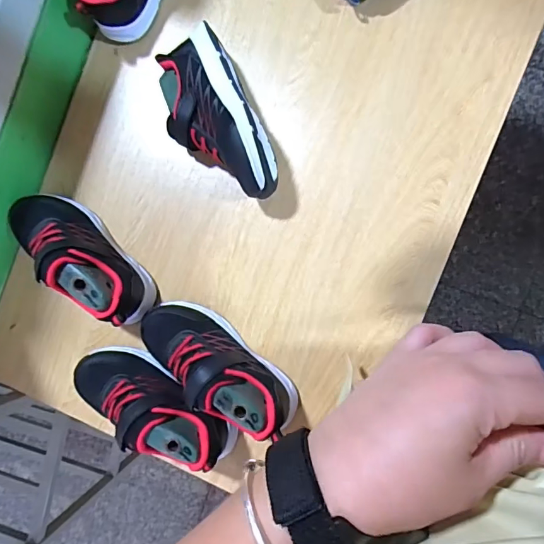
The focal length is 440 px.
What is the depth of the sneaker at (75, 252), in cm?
48.0
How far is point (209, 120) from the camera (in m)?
0.43
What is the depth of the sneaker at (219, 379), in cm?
45.9
